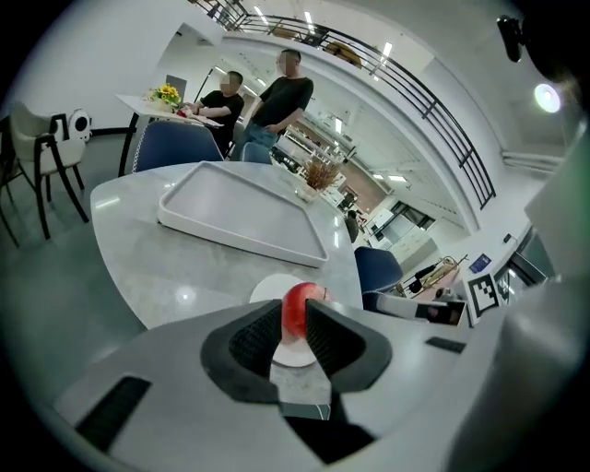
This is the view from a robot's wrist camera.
### Depth reading at point 218,245?
8.8 inches

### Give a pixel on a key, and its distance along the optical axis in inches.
key not visible

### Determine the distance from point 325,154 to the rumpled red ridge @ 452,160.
rumpled red ridge not visible

### What's the distance from my viewpoint to point 362,128?
117.3 inches

